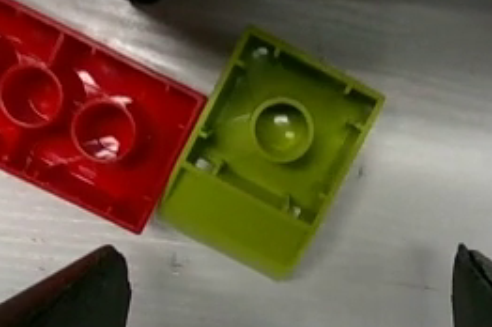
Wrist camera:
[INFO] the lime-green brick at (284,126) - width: 31 mm
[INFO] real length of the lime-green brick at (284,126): 44 mm
